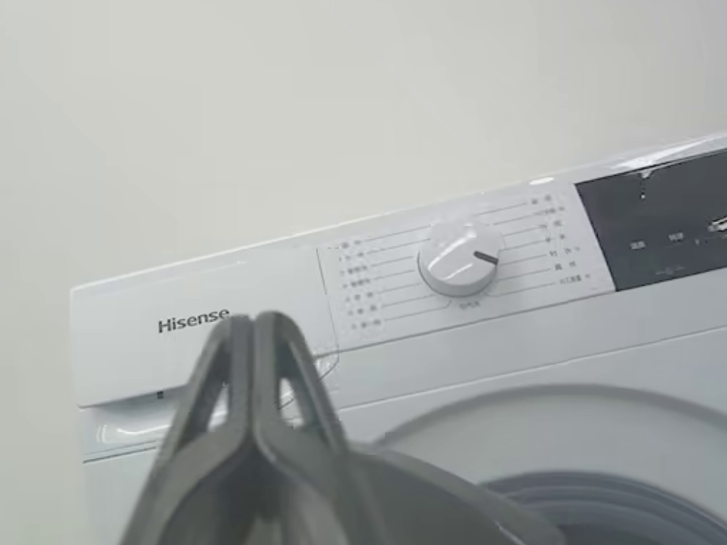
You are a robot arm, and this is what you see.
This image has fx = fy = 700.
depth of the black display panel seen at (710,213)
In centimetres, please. Roughly 48.8 cm.
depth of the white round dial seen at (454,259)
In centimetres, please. Roughly 49.6 cm.
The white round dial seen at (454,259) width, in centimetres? About 5.4 cm across.
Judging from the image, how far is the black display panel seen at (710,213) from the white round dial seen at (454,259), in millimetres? Roughly 184 mm in a straight line.
